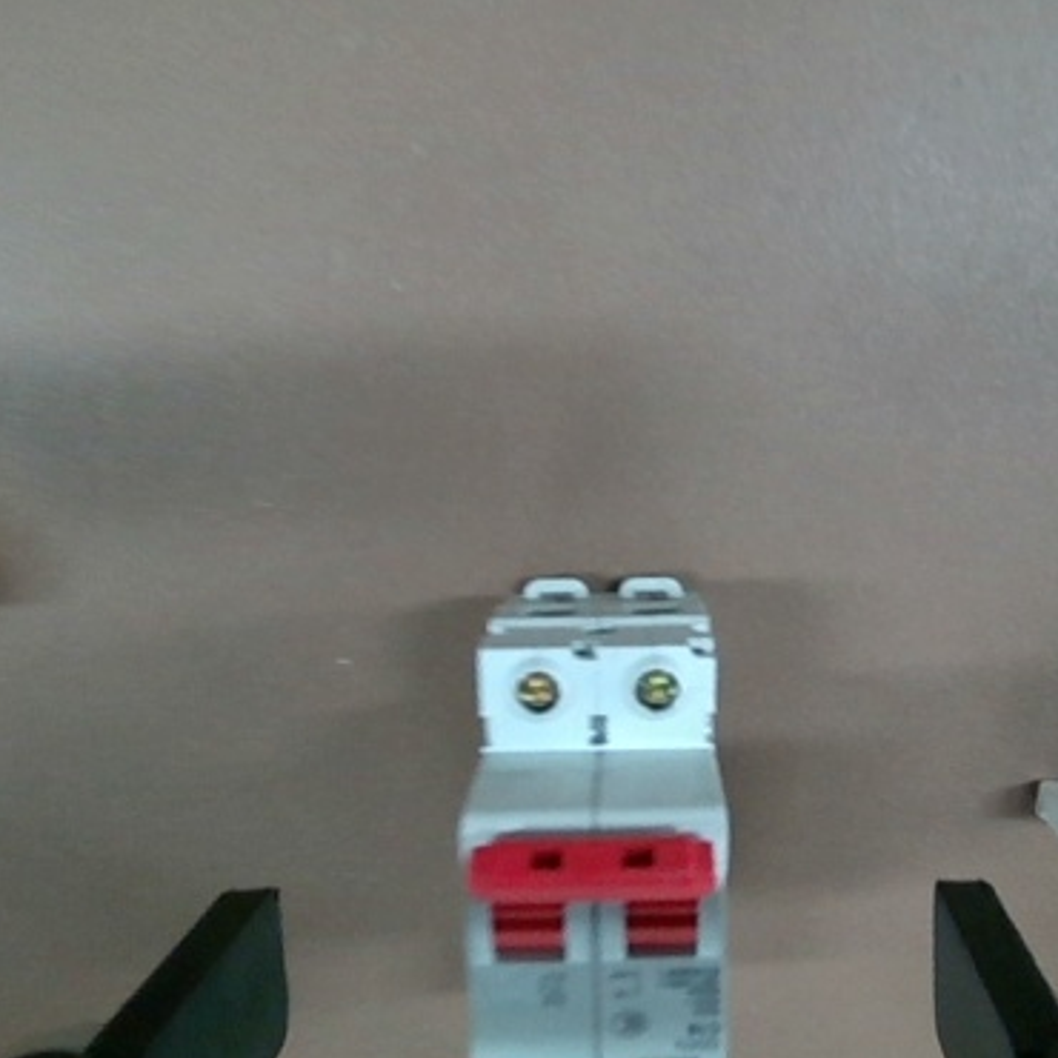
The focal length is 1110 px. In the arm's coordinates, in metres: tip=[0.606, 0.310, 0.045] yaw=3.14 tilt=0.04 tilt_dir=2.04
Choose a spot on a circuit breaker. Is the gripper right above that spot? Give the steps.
Circuit breaker: pixel (593, 882)
Going straight down, the gripper lands at: (608, 904)
Offset right in the image: about -0.001 m
Offset up in the image: about 0.015 m
Image right, in the arm's axes = (cos(yaw), sin(yaw)) = (cos(3.14), sin(3.14)) = (-1.000, 0.002)
Image up, in the arm's axes = (-sin(yaw), cos(yaw)) = (-0.002, -1.000)
Move = offset right * image right + offset up * image up = -0.001 * (-1.000, 0.002) + 0.015 * (-0.002, -1.000) = (0.001, -0.015) m
Goal = tip + move = (0.606, 0.310) + (0.001, -0.015) = (0.607, 0.295) m
Distance to move = sqrt(0.001^2 + (-0.015)^2) = 0.015 m
Lined up (within 0.02 m)? 0.015 < 0.02, so yes
